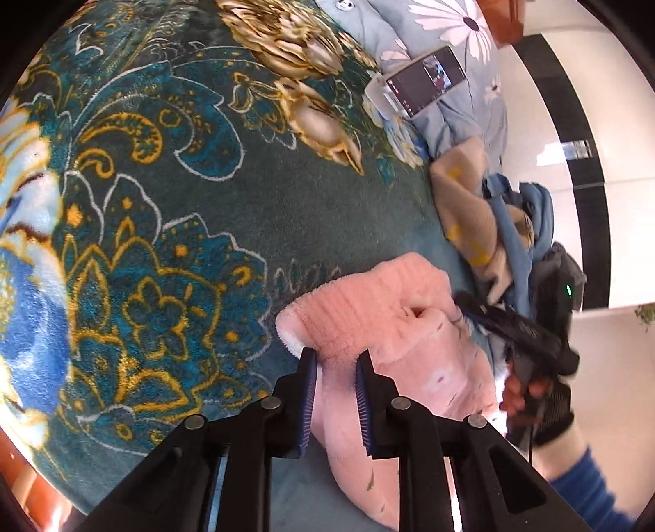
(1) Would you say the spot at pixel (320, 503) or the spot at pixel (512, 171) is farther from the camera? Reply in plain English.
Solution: I think the spot at pixel (512, 171).
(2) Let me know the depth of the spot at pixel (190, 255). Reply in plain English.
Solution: Maybe 0.125 meters.
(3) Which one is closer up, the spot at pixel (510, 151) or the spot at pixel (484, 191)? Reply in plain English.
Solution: The spot at pixel (484, 191) is nearer.
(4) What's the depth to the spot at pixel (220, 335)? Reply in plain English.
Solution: That's 0.128 meters.
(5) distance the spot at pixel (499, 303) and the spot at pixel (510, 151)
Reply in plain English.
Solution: About 1.349 meters.
